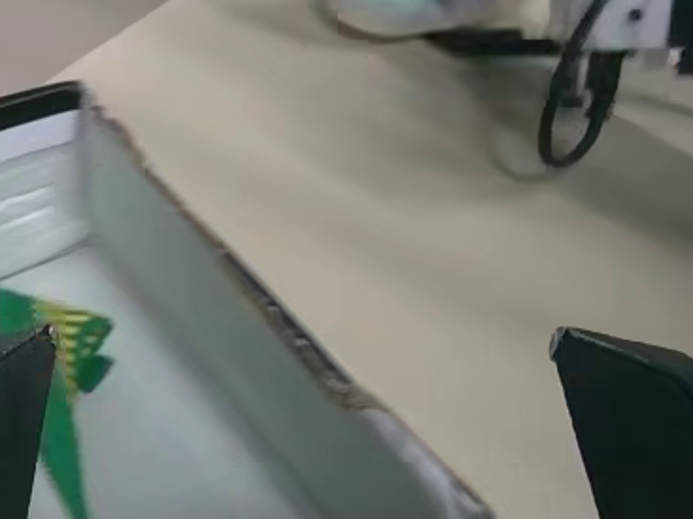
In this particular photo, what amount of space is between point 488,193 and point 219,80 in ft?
0.431

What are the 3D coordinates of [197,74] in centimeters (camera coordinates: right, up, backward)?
(-6.9, 8.6, -34.5)

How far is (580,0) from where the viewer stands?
322 millimetres

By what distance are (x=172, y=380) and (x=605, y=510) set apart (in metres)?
0.157

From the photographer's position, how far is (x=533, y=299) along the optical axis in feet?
0.952

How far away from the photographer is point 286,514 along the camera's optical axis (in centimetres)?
20.2

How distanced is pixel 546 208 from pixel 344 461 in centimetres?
19.1

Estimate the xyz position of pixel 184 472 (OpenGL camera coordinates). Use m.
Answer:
(-0.046, -0.061, -0.204)

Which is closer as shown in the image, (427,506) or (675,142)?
(427,506)

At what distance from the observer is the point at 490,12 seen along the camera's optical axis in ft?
1.420

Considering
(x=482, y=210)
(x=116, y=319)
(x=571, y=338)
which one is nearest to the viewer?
(x=571, y=338)

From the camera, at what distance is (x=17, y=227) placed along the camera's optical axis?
0.227 metres

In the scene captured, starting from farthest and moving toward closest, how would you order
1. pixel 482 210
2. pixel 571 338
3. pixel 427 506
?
pixel 482 210 → pixel 427 506 → pixel 571 338

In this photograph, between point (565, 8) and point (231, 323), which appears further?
point (565, 8)

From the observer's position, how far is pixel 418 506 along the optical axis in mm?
154

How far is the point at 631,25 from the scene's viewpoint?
1.062ft

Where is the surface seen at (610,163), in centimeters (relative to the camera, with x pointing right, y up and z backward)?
(12.0, 4.3, -36.2)

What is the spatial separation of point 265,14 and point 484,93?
0.119 m

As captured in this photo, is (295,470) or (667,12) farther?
(667,12)

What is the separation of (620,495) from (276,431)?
0.403 feet

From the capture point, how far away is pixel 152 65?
34.3cm

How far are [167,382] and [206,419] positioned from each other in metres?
0.018

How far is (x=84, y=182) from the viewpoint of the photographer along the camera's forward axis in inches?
9.18
